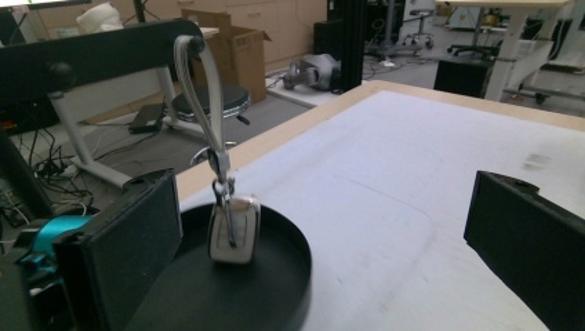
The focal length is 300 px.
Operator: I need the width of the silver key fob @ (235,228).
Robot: The silver key fob @ (235,228) is roughly 4.2 cm across.
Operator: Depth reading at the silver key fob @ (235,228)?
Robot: The silver key fob @ (235,228) lies at roughly 25.6 cm from the camera.
